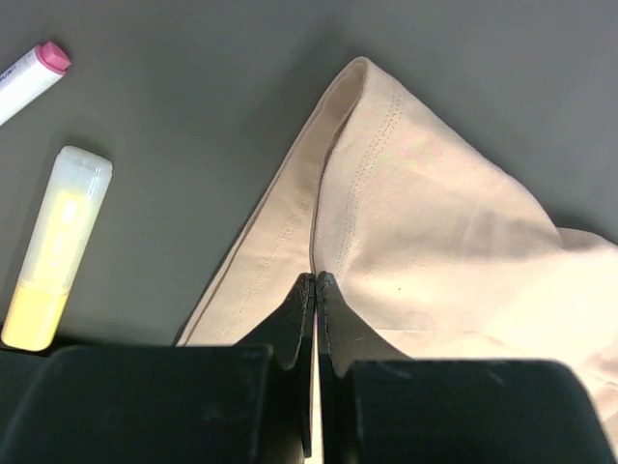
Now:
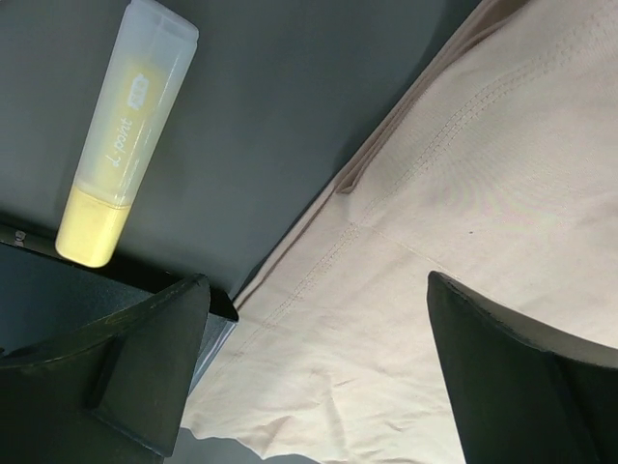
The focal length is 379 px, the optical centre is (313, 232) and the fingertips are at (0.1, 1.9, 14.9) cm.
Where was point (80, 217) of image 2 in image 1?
[24, 309]
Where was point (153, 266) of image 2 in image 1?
[91, 342]
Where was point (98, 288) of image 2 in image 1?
[42, 368]
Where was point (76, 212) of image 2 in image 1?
[21, 306]
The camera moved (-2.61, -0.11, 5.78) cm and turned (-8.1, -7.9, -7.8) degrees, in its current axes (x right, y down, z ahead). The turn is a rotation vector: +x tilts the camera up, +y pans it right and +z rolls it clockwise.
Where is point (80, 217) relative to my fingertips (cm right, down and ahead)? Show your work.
Match in image 1: (24, 309)
Lens distortion: small, but the shift is too small to rely on once the turn is undone
Estimated depth ≈ 15.8 cm
Right of the camera ≈ -9.9 cm
Down from the camera ≈ -0.7 cm
Offset = (right, down, depth) - fingertips = (-9.9, -0.7, 15.8) - (0.1, 1.9, 14.9) = (-10.0, -2.6, 0.9) cm
Between the fingers? no
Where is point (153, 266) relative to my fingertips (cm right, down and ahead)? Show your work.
Match in image 1: (91, 342)
Lens distortion: small, but the shift is too small to rely on once the turn is undone
Estimated depth ≈ 19.8 cm
Right of the camera = (x - centre x) × depth / focal length = (153 - 313) × 19.8 / 379 = -8.4 cm
Down from the camera = (y - centre y) × depth / focal length = (266 - 232) × 19.8 / 379 = 1.8 cm
Offset = (right, down, depth) - fingertips = (-8.4, 1.8, 19.8) - (0.1, 1.9, 14.9) = (-8.5, -0.1, 4.9) cm
Between the fingers? no
